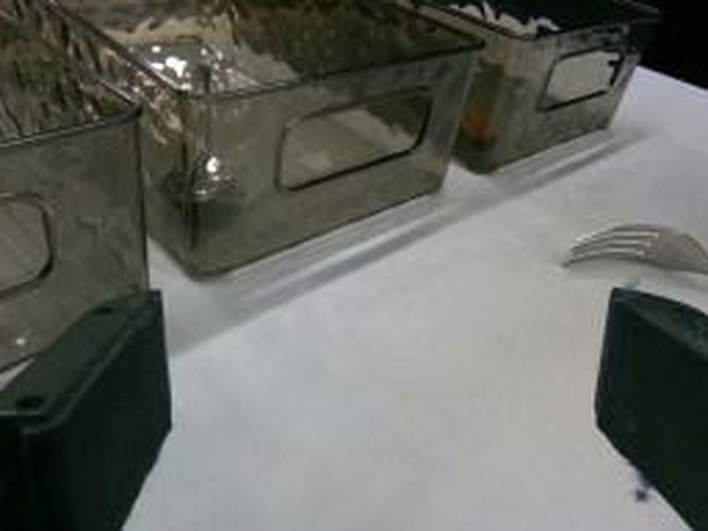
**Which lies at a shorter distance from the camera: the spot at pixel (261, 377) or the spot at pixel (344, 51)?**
The spot at pixel (261, 377).

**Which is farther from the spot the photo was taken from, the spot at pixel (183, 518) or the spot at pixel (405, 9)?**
The spot at pixel (405, 9).

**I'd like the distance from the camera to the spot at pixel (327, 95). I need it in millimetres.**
220 millimeters.

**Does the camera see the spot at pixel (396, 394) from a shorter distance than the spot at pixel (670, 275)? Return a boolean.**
True

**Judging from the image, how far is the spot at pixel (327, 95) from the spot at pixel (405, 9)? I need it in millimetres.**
112 millimeters.

